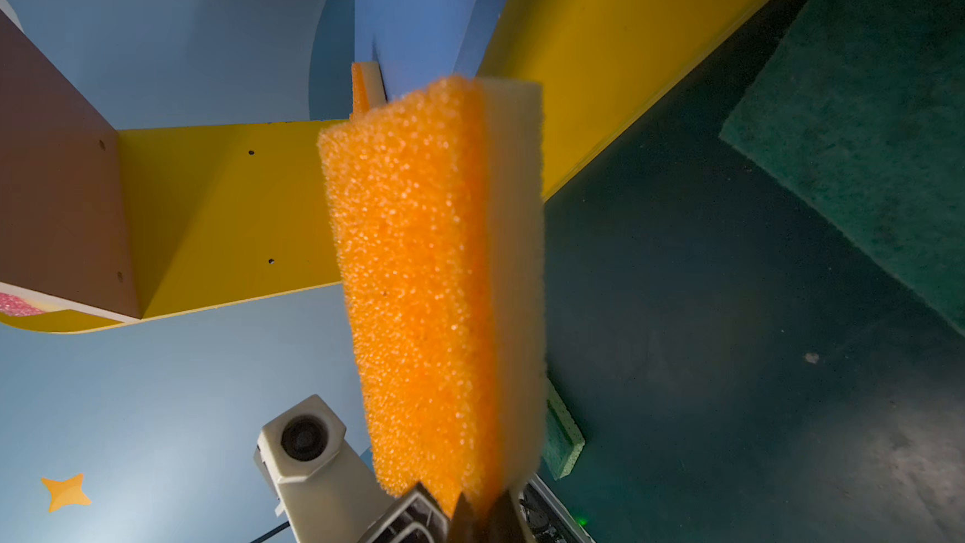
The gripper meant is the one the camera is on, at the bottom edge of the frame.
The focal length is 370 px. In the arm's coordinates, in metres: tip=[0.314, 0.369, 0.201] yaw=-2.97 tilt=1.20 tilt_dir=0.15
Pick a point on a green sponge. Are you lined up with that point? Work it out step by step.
Green sponge: at (869, 114)
Going straight down, the gripper lands at: (885, 343)
Gap right in the picture: about -0.023 m
Gap up in the picture: about 0.082 m
Picture right, in the arm's axes = (cos(yaw), sin(yaw)) = (cos(-2.97), sin(-2.97)) = (-0.985, -0.171)
Picture up, in the arm's axes = (-sin(yaw), cos(yaw)) = (0.171, -0.985)
Move = gap right * picture right + gap up * picture up = -0.023 * (-0.985, -0.171) + 0.082 * (0.171, -0.985) = (0.037, -0.077) m
New position = tip + move = (0.314, 0.369) + (0.037, -0.077) = (0.351, 0.292) m
Length of the move = sqrt(0.037^2 + (-0.077)^2) = 0.085 m
Lined up (within 0.02 m)? 0.085 >= 0.02, so no
